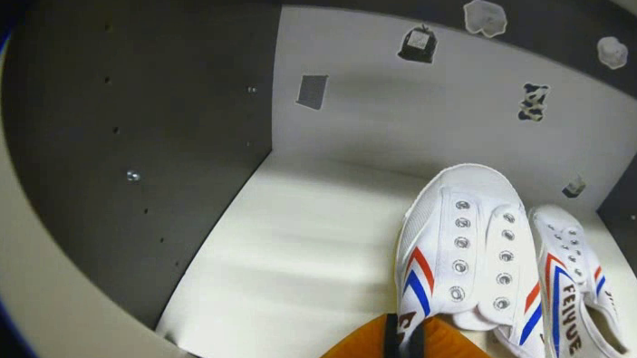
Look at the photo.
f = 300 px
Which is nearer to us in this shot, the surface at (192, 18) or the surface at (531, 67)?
The surface at (192, 18).
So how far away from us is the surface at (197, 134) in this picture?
8 inches.
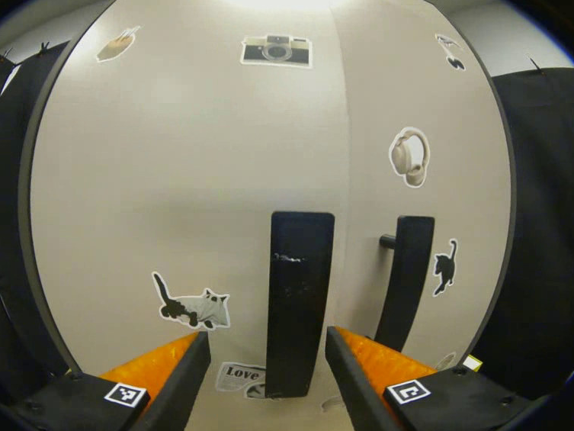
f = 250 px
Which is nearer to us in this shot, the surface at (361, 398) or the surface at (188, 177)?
The surface at (361, 398).
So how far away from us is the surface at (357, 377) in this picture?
3 inches.
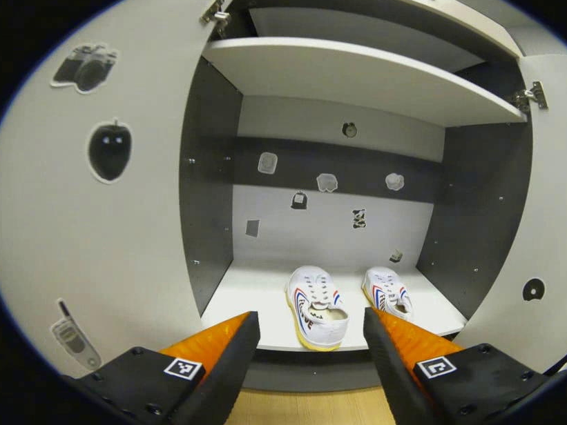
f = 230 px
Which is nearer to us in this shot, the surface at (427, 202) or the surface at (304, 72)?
The surface at (304, 72).
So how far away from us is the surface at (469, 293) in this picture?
11 inches.
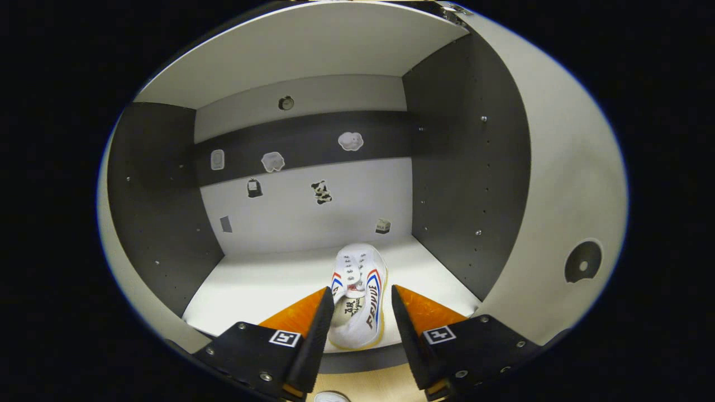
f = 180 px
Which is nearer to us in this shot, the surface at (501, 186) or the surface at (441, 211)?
The surface at (501, 186).
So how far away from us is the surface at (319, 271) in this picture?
12 inches.
